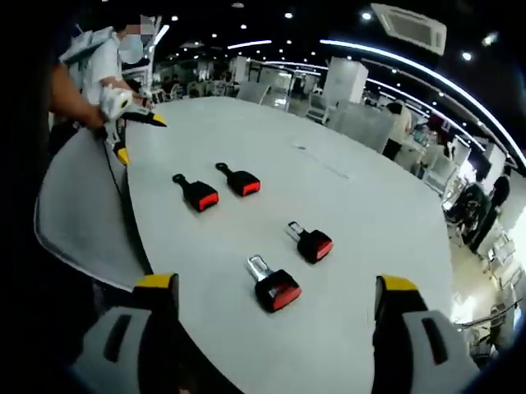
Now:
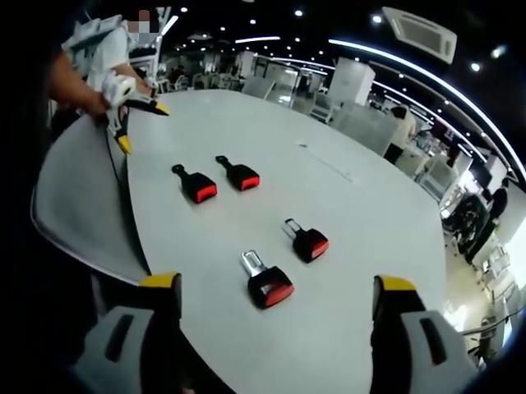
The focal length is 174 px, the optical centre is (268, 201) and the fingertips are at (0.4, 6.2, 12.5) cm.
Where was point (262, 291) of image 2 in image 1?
[270, 295]
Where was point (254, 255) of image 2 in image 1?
[259, 260]
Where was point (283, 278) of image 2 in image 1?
[289, 281]
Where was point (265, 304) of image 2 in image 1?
[273, 308]
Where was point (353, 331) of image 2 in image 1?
[360, 329]
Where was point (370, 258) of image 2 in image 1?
[373, 256]
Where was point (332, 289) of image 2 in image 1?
[338, 289]
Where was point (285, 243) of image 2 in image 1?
[289, 246]
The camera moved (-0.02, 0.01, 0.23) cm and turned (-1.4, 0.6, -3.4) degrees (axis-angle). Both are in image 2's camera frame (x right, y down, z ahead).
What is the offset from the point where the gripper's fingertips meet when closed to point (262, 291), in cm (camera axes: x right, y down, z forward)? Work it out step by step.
Match in image 1: (270, 295)
Lens distortion: small
Without the rotation = (270, 295) rotated by (1.4, -0.6, 3.4) degrees = (263, 289)
Parallax in y = 289 - 291 = -2 px, too small to triangulate
Estimated depth ~ 19.6 cm
Right of the camera ~ -0.7 cm
Down from the camera ~ 11.2 cm
From the fingertips = (right, down, depth) - fingertips = (-0.7, 11.2, 19.6) - (0.4, 6.2, 12.5) = (-1.1, 5.0, 7.1) cm
Between the fingers? no
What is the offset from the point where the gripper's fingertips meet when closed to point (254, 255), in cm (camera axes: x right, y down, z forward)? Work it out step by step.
Match in image 1: (259, 260)
Lens distortion: small
Without the rotation = (259, 260) rotated by (1.4, -0.6, 3.4) degrees = (254, 255)
Parallax in x = 254 - 254 = 0 px, too small to triangulate
Estimated depth ~ 25.7 cm
Right of the camera ~ -2.2 cm
Down from the camera ~ 8.2 cm
From the fingertips = (right, down, depth) - fingertips = (-2.2, 8.2, 25.7) - (0.4, 6.2, 12.5) = (-2.6, 2.0, 13.2) cm
Between the fingers? no
